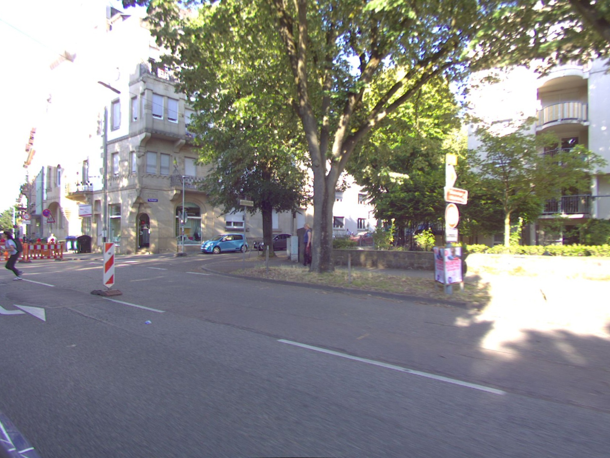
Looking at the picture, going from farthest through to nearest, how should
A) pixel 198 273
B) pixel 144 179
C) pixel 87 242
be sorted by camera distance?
pixel 87 242 → pixel 144 179 → pixel 198 273

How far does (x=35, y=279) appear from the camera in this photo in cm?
1397

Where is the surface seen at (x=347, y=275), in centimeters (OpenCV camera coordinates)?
(148, 156, 1322)

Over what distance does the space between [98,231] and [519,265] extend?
30517 millimetres

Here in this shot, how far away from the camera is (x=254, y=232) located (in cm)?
3421

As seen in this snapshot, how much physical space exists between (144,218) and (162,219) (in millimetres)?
5548

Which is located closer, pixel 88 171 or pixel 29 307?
pixel 29 307

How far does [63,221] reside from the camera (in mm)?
34512

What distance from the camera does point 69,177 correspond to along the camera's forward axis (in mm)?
33423

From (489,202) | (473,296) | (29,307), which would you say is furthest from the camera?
(489,202)

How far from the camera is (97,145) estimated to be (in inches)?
1199

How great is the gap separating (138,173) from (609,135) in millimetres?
29186

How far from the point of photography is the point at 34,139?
48043 millimetres

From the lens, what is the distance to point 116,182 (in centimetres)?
2863

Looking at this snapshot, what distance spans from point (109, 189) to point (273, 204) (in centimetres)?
1696

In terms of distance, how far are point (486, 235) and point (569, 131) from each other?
25.7ft

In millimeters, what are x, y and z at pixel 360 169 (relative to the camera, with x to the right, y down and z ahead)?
(2464, -2606, 17145)

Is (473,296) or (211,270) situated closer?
(473,296)

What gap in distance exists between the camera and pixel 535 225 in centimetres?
2367

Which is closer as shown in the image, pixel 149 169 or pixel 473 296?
pixel 473 296

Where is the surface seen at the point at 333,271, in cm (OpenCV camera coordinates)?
(99, 143, 1315)

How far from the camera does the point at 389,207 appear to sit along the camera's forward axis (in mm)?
26458

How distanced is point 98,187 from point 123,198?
402 centimetres
